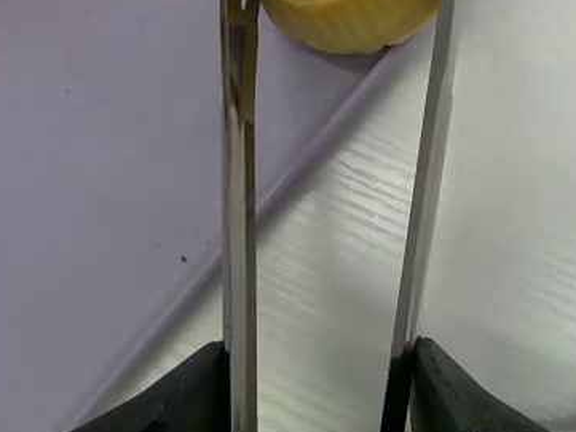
Q: What's the depth of point (541, 335) in this frame, in cm? Number only.
A: 17.4
Q: How much is the distance from point (364, 216) to point (541, 335), in cm? Number only.
A: 6.2
Q: please estimate depth for point (471, 115)
I need it in cm. Number only.
A: 18.1
